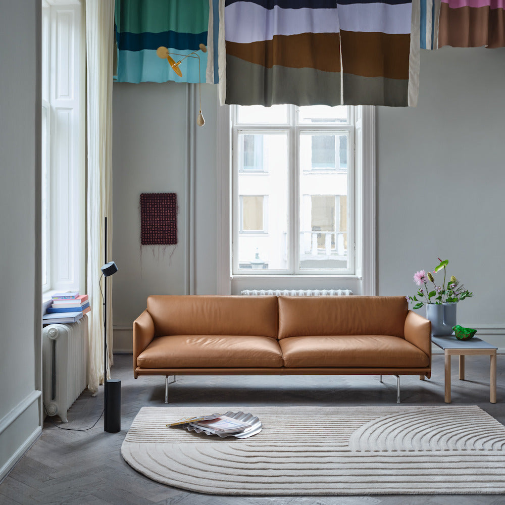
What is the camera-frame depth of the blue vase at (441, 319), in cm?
386.1
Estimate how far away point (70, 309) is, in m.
3.414
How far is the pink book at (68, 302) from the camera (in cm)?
343.8
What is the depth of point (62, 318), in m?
3.271
